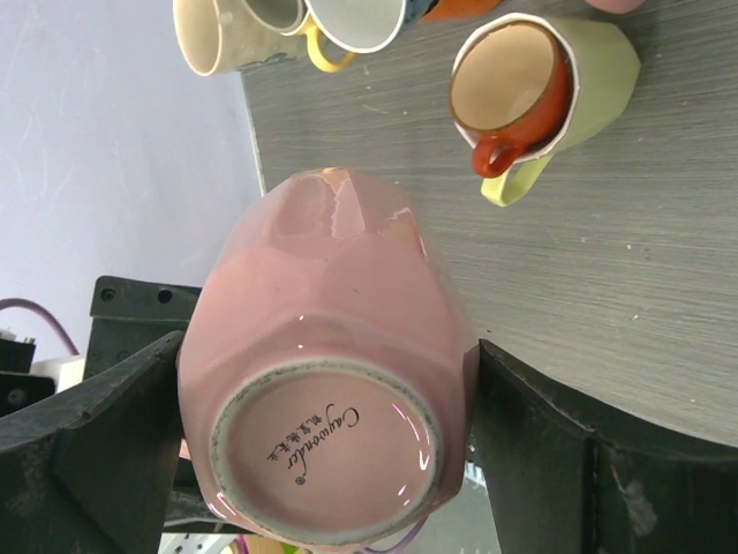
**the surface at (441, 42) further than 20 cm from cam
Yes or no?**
yes

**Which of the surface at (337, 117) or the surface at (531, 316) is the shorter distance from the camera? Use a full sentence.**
Of the surface at (337, 117) and the surface at (531, 316), the lower depth value goes to the surface at (531, 316).

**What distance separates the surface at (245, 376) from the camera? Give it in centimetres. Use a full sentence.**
The depth of the surface at (245, 376) is 9.8 cm.

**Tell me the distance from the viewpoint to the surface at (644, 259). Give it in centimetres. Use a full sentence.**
The camera sees the surface at (644, 259) at a depth of 37.9 cm.

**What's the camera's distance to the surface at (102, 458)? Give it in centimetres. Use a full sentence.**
Looking through the camera, the surface at (102, 458) is about 8.0 cm away.

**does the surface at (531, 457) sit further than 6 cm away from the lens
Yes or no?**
yes

